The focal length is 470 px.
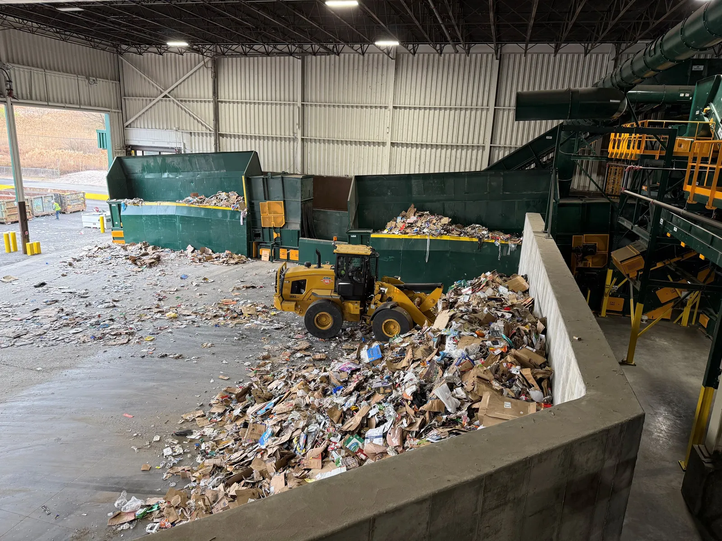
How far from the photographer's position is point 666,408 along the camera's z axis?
20.6 feet

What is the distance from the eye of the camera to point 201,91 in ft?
65.3

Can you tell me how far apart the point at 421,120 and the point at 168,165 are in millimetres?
9285

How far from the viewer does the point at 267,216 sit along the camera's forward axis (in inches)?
588

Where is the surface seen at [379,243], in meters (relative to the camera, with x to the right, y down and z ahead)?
(0.47, -0.68, 11.80)

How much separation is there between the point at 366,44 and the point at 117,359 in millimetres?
14438

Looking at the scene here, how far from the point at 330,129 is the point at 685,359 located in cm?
1459

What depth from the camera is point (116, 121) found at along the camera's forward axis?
2098 centimetres

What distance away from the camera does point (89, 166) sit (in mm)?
39219

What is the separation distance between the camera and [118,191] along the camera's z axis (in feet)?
54.4

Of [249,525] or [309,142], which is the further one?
[309,142]

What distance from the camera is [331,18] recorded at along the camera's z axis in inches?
607

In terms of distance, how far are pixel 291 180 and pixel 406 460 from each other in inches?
507

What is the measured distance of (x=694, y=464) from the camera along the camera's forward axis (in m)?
4.48

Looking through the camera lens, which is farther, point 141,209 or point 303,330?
point 141,209

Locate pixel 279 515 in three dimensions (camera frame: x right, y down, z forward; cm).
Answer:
(-37, 111, 212)

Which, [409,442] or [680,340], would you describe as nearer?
[409,442]

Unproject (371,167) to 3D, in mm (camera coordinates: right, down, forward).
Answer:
(419, -4074, 18391)

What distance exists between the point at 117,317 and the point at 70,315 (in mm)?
957

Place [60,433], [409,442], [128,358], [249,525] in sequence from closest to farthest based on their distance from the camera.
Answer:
[249,525] → [409,442] → [60,433] → [128,358]

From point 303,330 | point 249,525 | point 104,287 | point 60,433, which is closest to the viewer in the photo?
point 249,525

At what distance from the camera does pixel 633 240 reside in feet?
33.4

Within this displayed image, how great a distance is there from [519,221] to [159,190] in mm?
12396
